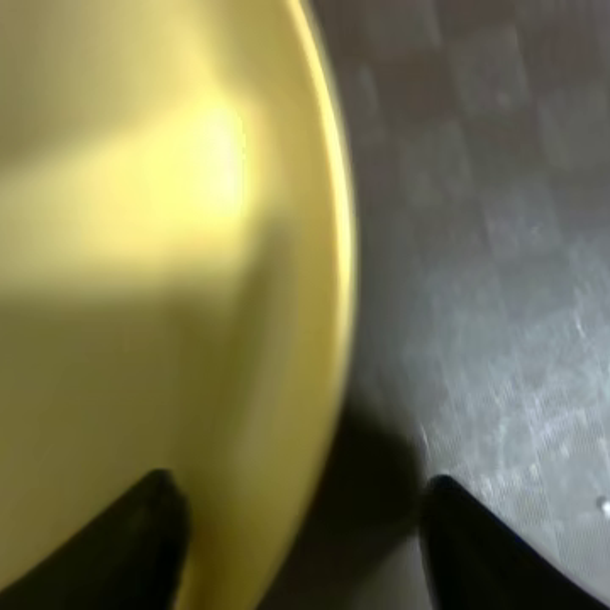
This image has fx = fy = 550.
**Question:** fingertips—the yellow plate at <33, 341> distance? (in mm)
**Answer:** 53 millimetres

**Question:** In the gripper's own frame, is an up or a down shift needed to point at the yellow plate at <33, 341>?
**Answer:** up

